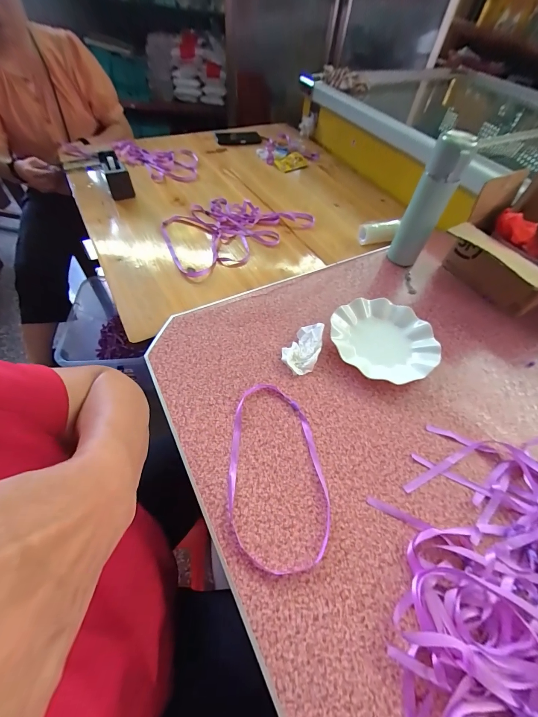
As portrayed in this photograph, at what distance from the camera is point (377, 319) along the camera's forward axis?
554mm

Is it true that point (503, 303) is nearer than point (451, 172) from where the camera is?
No

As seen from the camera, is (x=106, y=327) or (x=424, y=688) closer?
(x=424, y=688)

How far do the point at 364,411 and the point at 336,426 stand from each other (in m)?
0.054

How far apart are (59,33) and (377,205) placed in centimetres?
124.0

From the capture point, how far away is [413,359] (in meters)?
0.499

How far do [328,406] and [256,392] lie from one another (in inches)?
4.51

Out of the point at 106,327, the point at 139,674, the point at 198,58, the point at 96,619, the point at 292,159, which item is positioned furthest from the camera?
the point at 198,58

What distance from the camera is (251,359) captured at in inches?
19.72

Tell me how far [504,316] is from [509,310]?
15 millimetres

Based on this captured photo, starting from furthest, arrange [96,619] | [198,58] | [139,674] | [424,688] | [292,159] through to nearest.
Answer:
[198,58] → [292,159] → [424,688] → [139,674] → [96,619]

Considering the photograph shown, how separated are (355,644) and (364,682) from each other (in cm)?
2.8

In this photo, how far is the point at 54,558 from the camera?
12.1 centimetres

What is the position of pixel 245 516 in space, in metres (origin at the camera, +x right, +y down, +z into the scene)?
(-0.029, 0.196, 0.363)

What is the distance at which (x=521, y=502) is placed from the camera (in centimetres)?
38.5

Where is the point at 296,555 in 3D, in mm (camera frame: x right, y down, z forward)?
(33, 232, 344)

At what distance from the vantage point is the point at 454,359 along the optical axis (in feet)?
1.720

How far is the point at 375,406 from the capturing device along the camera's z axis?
18.24 inches

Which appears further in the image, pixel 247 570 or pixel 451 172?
pixel 451 172

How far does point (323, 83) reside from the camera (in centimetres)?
98.5

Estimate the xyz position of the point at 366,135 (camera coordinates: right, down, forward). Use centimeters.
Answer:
(31.3, -71.6, 93.7)

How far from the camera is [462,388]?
490 mm

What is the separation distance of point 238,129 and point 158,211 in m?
0.589
